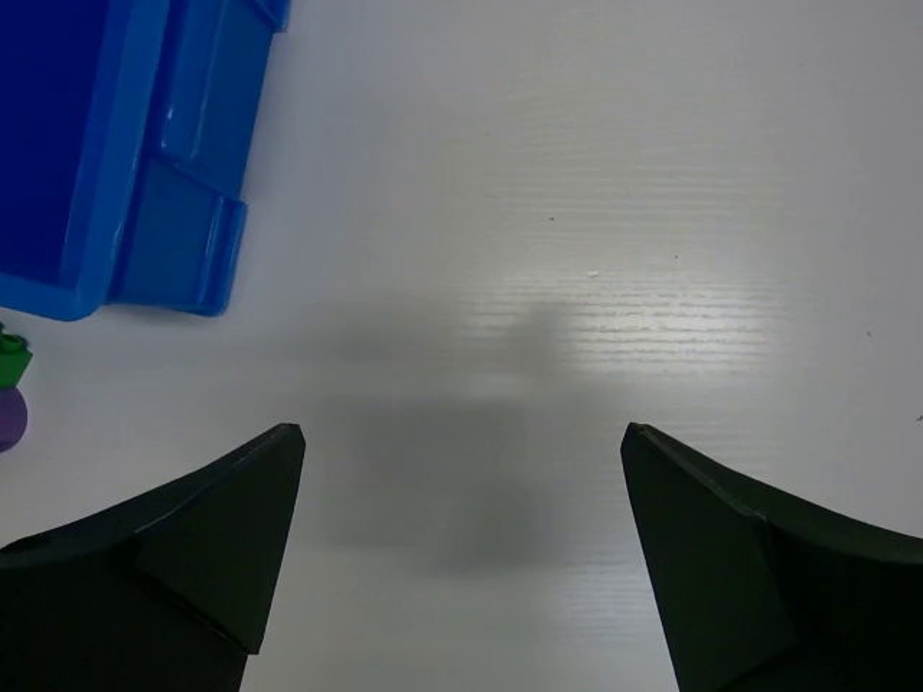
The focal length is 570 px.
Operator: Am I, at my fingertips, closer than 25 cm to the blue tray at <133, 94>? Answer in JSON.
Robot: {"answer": true}
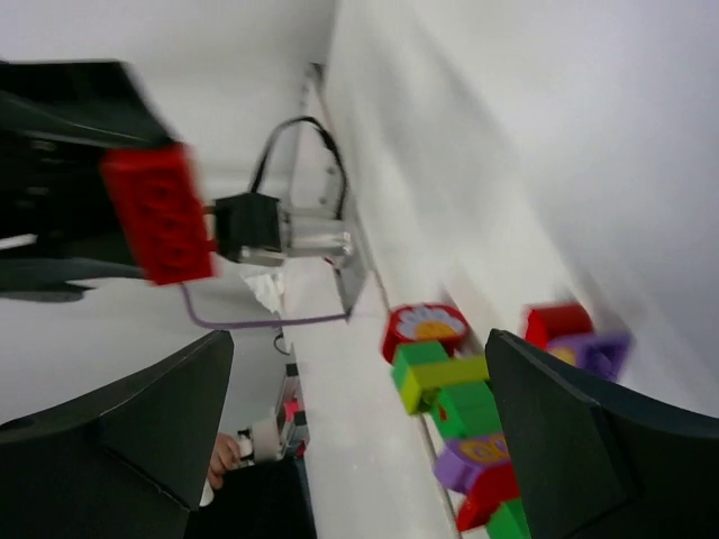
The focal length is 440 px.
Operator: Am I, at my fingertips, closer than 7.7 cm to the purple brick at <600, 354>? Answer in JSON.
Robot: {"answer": false}
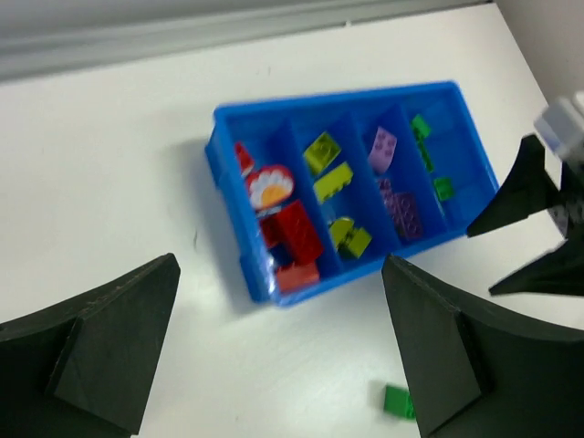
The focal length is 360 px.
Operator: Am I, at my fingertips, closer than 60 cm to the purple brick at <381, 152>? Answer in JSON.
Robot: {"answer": true}
